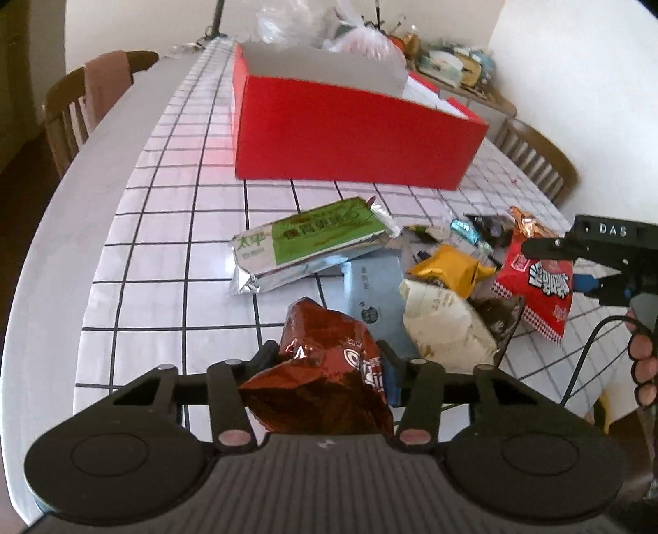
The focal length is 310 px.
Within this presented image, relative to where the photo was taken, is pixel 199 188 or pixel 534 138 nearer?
pixel 199 188

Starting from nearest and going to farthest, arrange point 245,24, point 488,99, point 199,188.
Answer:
1. point 199,188
2. point 245,24
3. point 488,99

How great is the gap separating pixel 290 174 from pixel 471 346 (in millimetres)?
223

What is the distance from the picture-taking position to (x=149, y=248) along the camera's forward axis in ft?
0.659

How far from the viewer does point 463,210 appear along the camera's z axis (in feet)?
1.116

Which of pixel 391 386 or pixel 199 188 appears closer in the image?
pixel 391 386

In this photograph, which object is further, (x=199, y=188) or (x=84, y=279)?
(x=199, y=188)

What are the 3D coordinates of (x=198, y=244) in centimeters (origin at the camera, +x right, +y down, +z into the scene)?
(-9.5, -2.2, 21.5)

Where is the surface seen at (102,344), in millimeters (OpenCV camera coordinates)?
(-135, 43, 146)

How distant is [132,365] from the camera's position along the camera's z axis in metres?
0.145

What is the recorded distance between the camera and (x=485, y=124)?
28.5 centimetres

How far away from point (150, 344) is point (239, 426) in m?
0.126

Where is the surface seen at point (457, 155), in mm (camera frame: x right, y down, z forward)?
(151, -136, 315)

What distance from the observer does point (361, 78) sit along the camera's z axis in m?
0.400

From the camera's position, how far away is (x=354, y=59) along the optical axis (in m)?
0.374

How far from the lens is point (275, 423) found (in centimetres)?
9.8

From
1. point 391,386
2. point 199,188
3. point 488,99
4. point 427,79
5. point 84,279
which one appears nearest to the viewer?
point 391,386

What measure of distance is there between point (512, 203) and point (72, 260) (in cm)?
54.4

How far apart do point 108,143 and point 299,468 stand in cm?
40.3

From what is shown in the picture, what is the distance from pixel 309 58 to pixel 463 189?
0.933 feet

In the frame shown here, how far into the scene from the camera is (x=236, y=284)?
0.188 metres

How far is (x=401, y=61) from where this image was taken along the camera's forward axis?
2.189 ft
